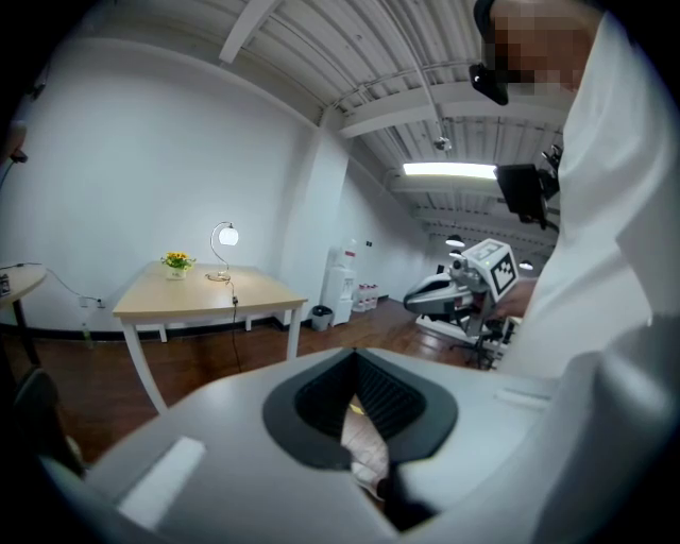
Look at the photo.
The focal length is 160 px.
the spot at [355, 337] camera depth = 2.08 m
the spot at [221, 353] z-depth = 1.13 m
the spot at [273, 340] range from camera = 1.56 m
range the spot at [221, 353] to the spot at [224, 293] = 0.84 m
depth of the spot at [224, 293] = 0.75 m
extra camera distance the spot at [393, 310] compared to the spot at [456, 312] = 3.39 m
